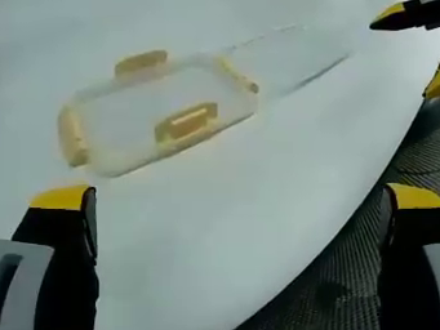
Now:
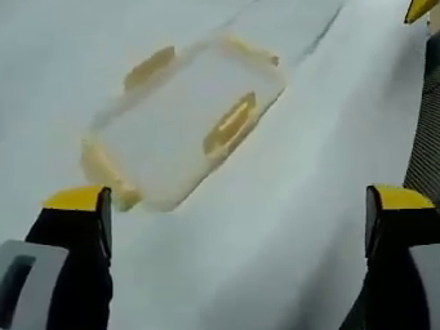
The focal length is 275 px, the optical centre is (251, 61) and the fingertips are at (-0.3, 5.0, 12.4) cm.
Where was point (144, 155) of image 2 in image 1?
[109, 129]
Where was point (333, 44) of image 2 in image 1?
[323, 89]
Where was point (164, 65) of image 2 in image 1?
[153, 64]
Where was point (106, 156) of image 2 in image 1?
[78, 122]
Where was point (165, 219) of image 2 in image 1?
[103, 183]
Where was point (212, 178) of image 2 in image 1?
[158, 164]
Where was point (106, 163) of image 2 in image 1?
[76, 126]
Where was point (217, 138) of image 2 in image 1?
[168, 130]
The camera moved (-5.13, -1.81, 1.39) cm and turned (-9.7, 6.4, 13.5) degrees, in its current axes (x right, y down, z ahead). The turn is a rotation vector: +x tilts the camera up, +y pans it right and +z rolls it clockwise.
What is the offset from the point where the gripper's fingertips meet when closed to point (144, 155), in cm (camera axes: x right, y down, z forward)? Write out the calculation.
Same point in image 1: (109, 129)
Lens distortion: too large to triangulate
Estimated depth ≈ 19.6 cm
Right of the camera ≈ -8.4 cm
Down from the camera ≈ 7.4 cm
From the fingertips = (right, down, depth) − fingertips = (-8.4, 7.4, 19.6) − (-0.3, 5.0, 12.4) = (-8.1, 2.4, 7.2) cm
If I closed now, would that point be between the fingertips? no
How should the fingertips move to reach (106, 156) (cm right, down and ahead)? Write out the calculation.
Same point in image 1: (78, 122)
Lens distortion: too large to triangulate
Estimated depth ≈ 18.9 cm
Right of the camera ≈ -11.7 cm
Down from the camera ≈ 7.6 cm
From the fingertips = (right, down, depth) − fingertips = (-11.7, 7.6, 18.9) − (-0.3, 5.0, 12.4) = (-11.4, 2.6, 6.5) cm
If I closed now, would that point be between the fingertips? no
